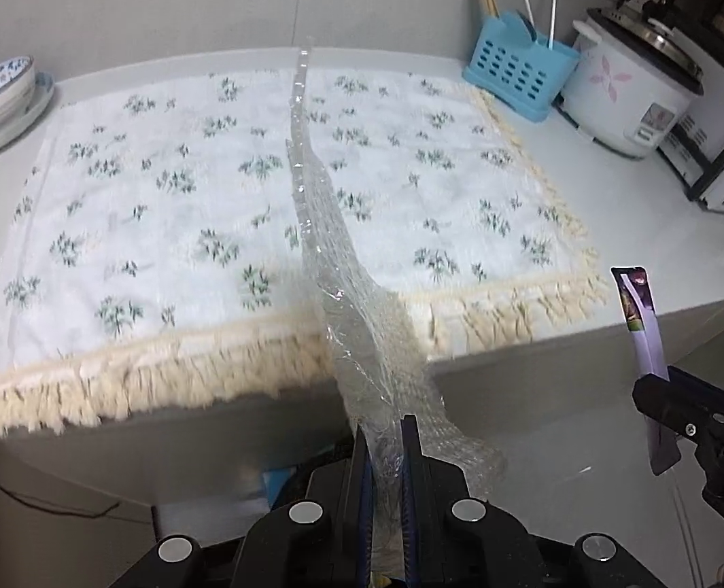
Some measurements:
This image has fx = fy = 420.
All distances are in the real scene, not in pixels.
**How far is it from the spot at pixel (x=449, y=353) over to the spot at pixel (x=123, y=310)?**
0.271 m

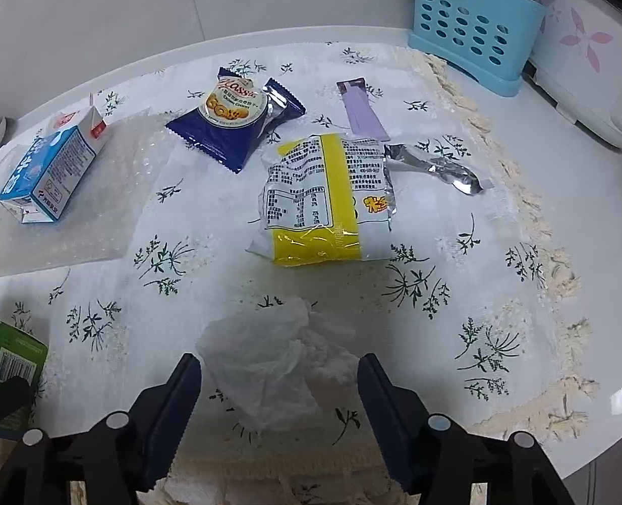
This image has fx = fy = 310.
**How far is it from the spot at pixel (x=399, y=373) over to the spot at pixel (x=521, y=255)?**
0.111 m

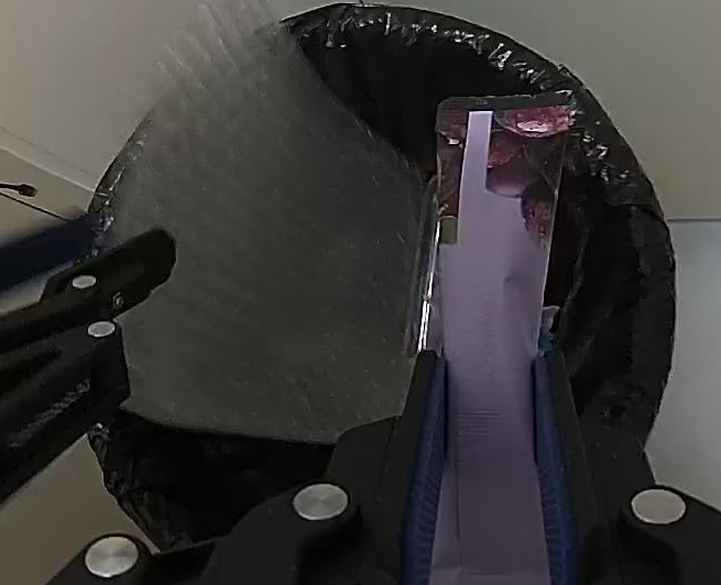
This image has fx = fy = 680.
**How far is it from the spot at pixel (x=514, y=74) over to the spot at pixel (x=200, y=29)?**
0.198 m

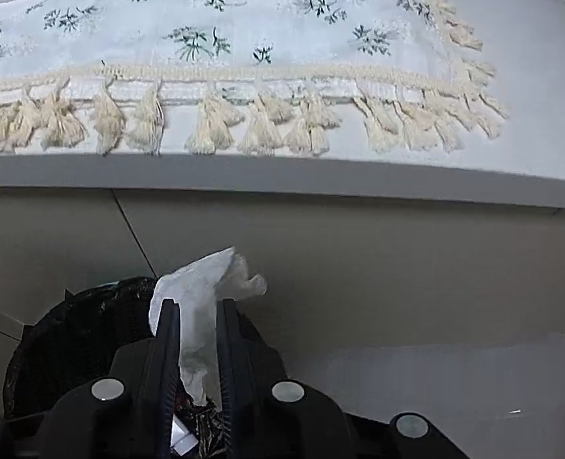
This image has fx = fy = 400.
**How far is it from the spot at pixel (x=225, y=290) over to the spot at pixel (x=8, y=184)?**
0.188 m

